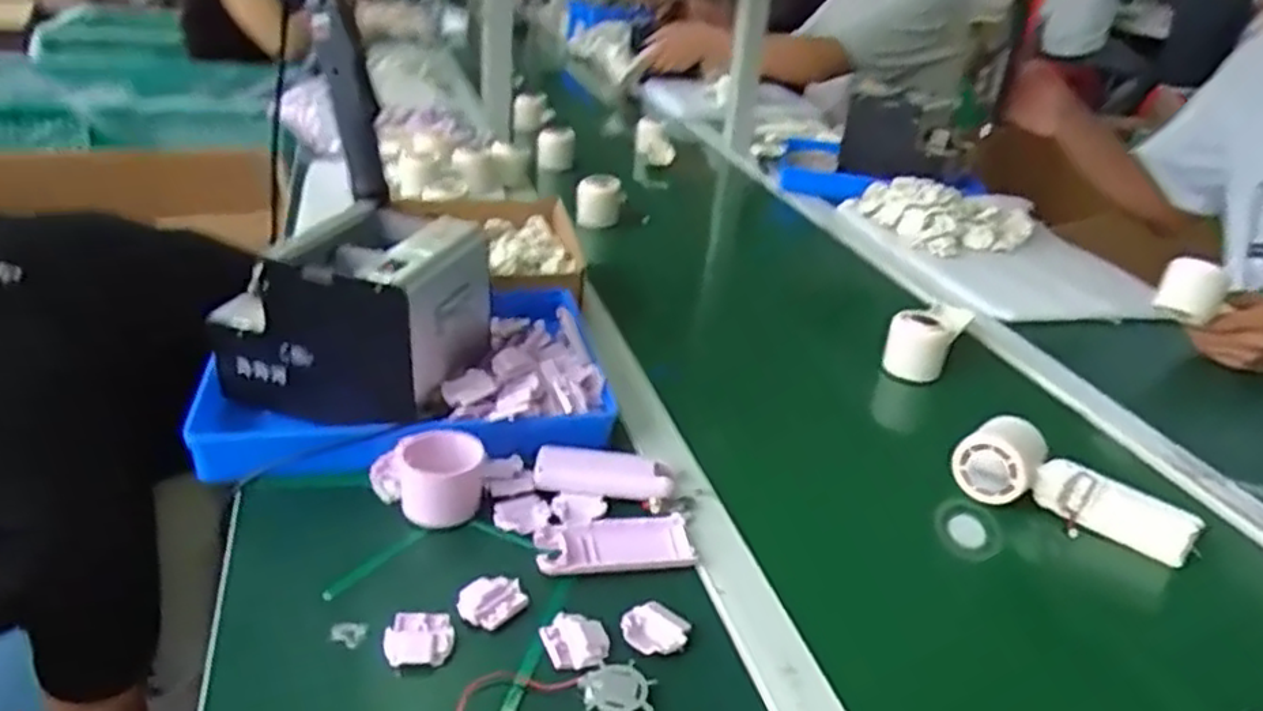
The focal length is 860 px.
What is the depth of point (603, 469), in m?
0.640
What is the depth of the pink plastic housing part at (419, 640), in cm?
50.7
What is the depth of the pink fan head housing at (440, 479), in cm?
61.6
